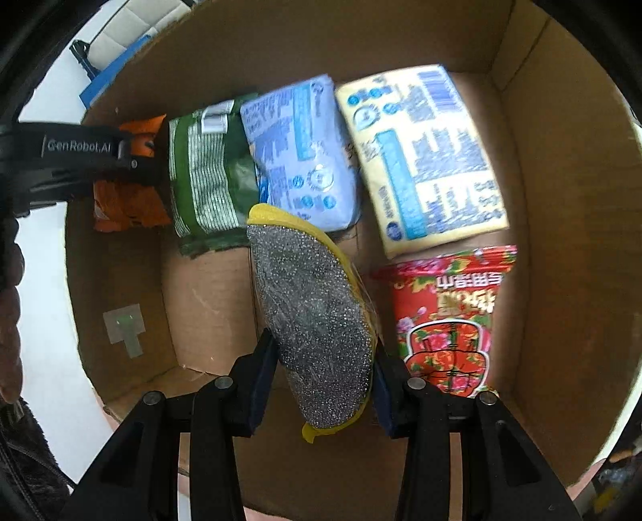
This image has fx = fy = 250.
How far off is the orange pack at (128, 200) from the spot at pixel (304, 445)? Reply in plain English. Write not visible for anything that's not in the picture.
Close to 19.1 centimetres.
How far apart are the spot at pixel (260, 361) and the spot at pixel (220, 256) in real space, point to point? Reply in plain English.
Looks like 10.8 centimetres.
